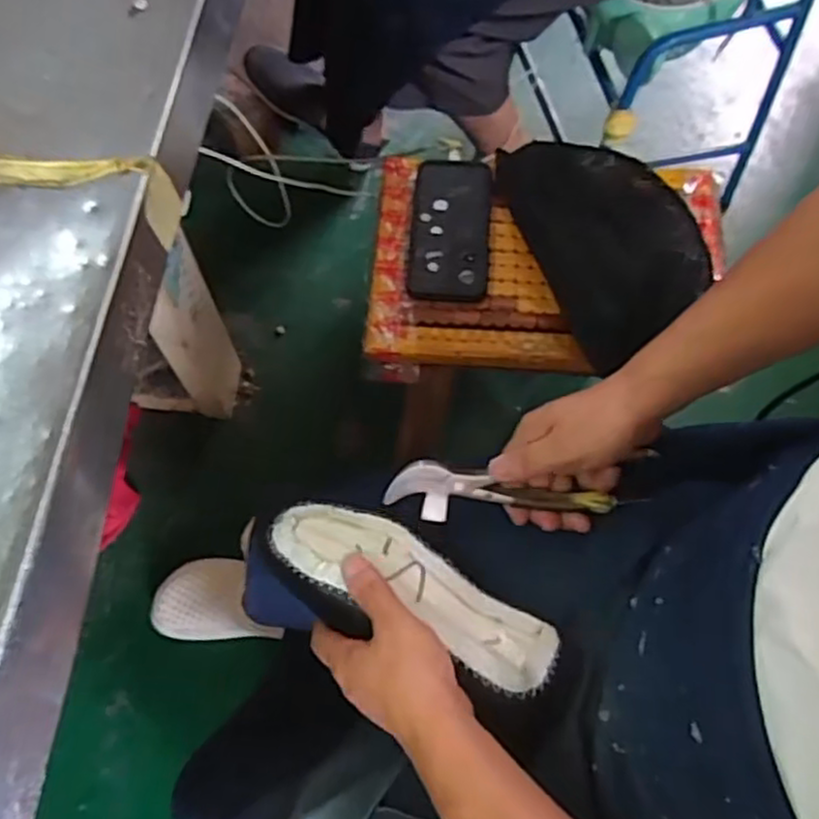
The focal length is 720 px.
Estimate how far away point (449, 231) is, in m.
0.735
